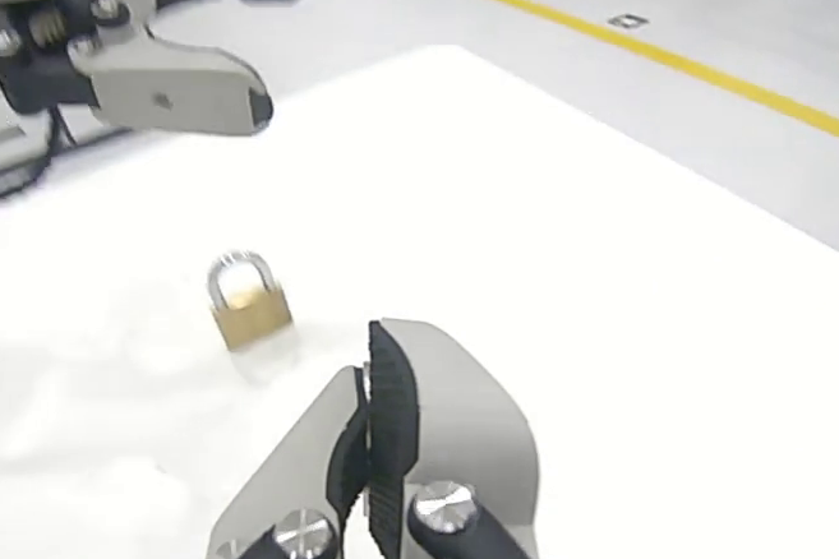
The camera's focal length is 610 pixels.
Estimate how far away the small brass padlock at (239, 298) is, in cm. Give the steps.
Physical size ≈ 4.4 cm
Edge pixels: (211, 310), (279, 282)
Size in the image = √((279 − 211)² + (310 − 282)²) = 74 px
Depth = focal length × physical size ÷ size in the image = 610 × 4.4 ÷ 74 = 36.3 cm
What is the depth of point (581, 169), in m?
0.461
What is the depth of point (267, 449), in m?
0.324
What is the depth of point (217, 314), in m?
0.368
